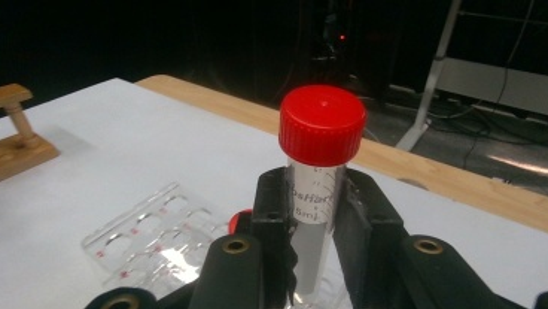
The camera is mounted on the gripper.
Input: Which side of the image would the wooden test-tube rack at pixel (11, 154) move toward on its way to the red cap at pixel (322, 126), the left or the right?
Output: right
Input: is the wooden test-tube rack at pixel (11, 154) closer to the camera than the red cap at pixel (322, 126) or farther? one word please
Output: farther
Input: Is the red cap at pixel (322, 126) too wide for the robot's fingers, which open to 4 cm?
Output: No.
